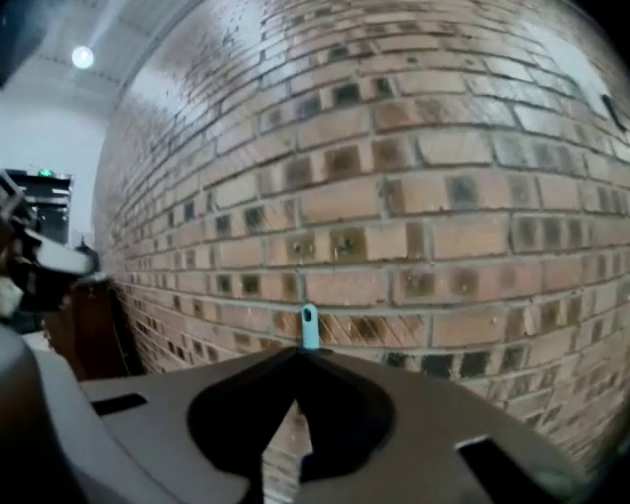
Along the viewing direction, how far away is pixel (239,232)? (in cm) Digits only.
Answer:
29.9
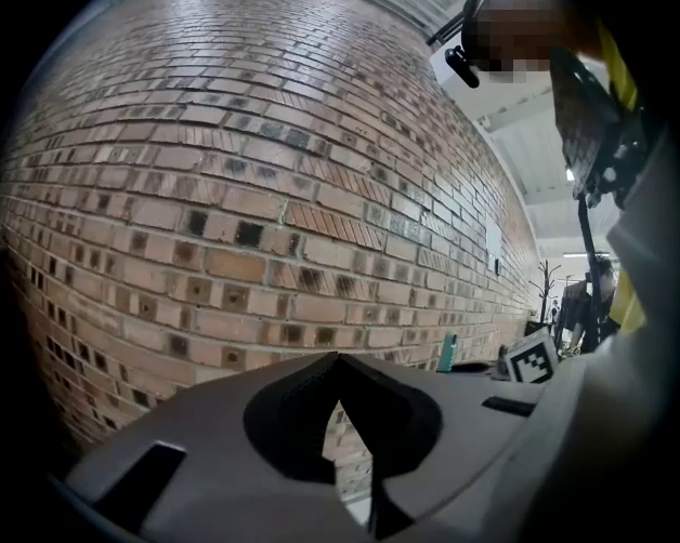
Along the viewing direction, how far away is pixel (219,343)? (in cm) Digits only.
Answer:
25.5
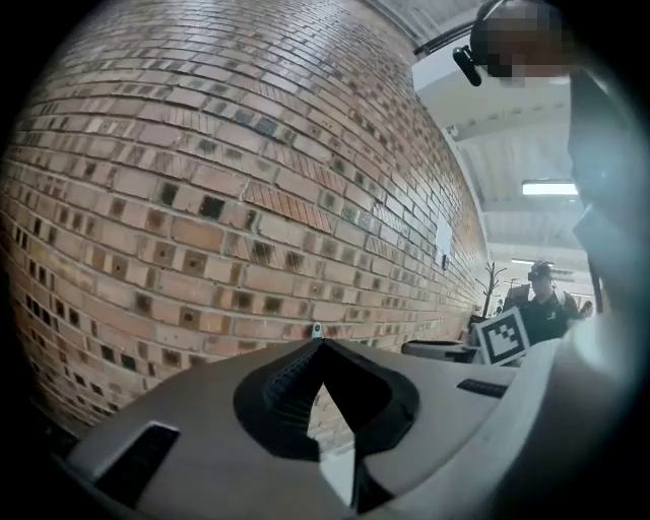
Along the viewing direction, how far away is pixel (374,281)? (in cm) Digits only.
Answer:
51.7
